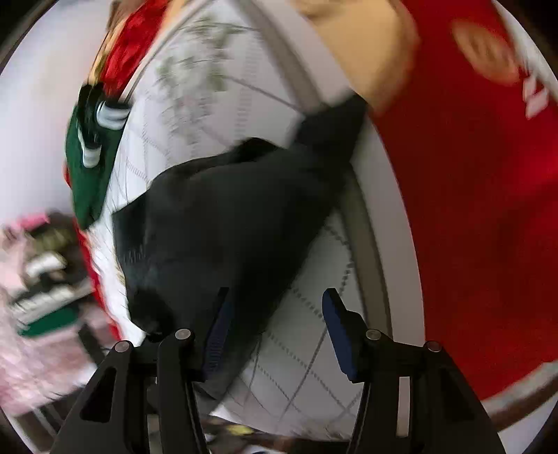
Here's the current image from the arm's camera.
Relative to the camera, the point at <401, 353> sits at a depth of 65 mm.
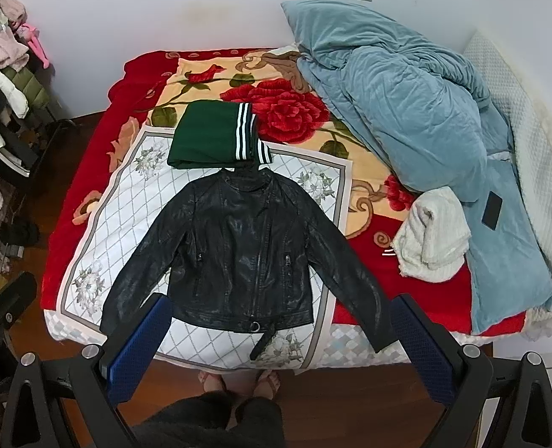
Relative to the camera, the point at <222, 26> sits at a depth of 1132 mm.
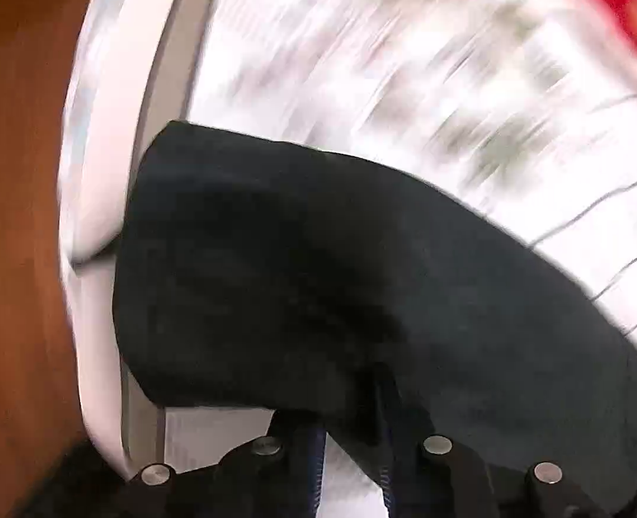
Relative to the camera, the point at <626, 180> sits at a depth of 130 mm.
